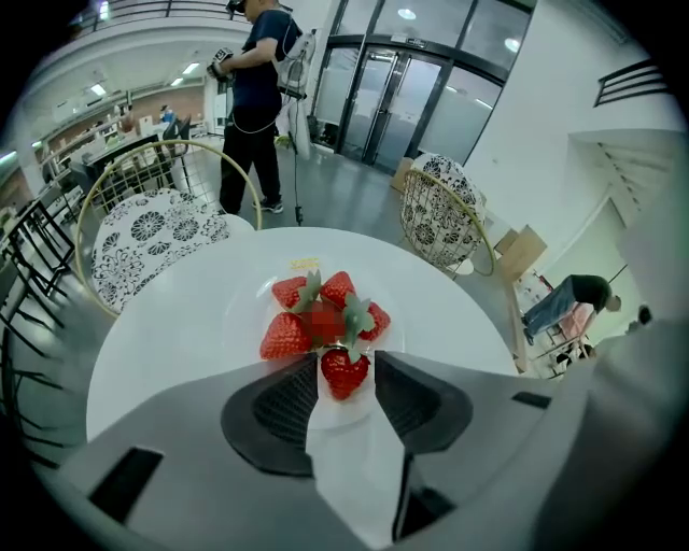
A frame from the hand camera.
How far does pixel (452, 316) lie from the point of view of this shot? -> 18.4 centimetres
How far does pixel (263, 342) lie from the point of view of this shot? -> 9.8 centimetres
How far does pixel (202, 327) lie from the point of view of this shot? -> 10.6 centimetres
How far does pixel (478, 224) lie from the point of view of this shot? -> 36.0 centimetres
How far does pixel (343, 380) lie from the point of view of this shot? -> 9.0 centimetres
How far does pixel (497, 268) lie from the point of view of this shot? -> 205.3 centimetres
